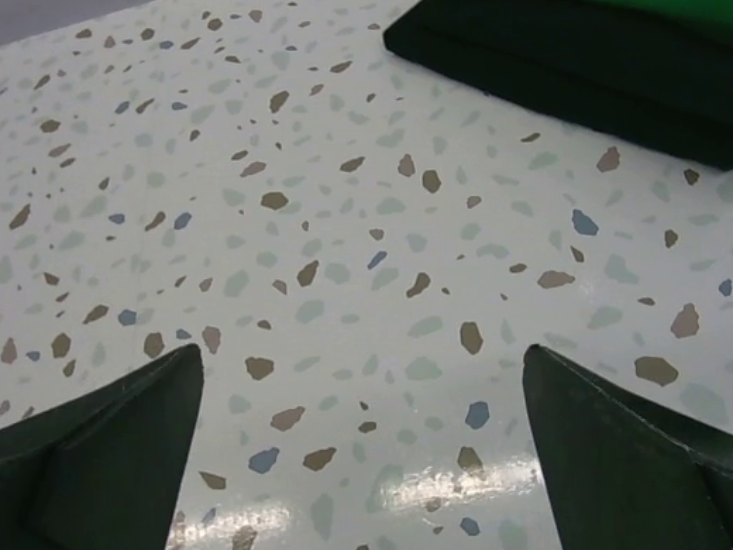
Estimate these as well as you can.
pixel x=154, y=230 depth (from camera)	40.9 cm.
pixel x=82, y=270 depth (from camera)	40.3 cm.
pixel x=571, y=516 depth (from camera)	11.4 cm.
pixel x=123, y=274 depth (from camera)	39.4 cm.
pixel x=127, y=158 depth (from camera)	45.4 cm.
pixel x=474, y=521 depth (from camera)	26.9 cm.
